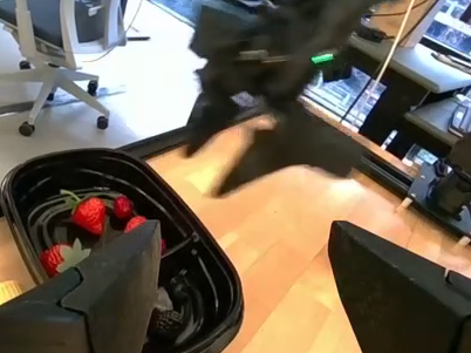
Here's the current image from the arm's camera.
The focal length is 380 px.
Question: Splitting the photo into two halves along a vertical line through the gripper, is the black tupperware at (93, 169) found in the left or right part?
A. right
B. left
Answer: B. left

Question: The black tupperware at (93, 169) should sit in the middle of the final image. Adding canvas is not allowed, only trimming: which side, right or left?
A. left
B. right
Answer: B. right

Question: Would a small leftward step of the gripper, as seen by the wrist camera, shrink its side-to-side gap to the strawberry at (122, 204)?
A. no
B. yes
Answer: B. yes

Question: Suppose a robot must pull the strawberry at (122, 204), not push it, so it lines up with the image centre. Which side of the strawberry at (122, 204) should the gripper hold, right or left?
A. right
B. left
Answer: A. right

